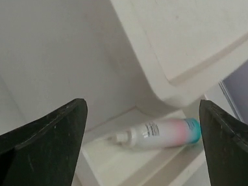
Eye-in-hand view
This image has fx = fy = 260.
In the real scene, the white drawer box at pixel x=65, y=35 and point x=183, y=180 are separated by 26.3 centimeters, point to point.
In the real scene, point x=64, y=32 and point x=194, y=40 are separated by 9.9 centimeters, point to point.
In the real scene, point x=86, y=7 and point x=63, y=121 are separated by 7.8 centimeters, point to point.
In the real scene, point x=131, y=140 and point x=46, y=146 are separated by 28.0 centimeters, point to point.
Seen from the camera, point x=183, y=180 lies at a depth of 35.4 centimeters.
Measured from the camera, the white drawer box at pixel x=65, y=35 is 19.1 centimeters away.
